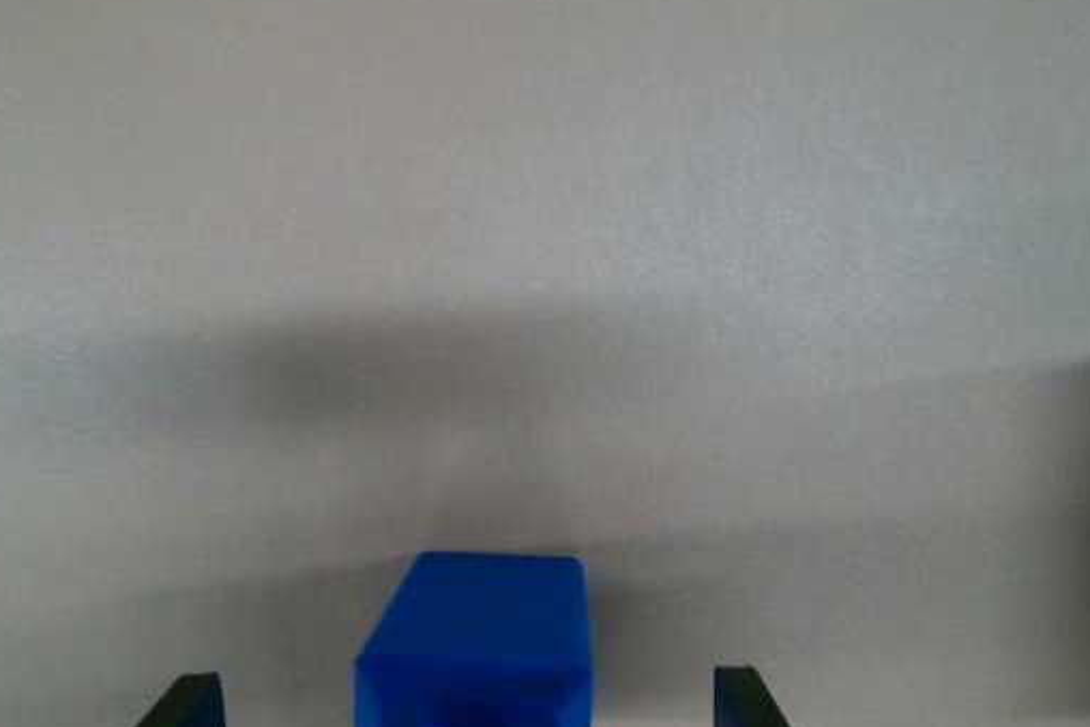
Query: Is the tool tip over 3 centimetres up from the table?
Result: Yes.
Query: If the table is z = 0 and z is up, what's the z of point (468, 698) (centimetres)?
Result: Measured up from the table, point (468, 698) is at 6.6 centimetres.
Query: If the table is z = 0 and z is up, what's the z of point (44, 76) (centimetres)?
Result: Point (44, 76) is 0.0 centimetres above the table.
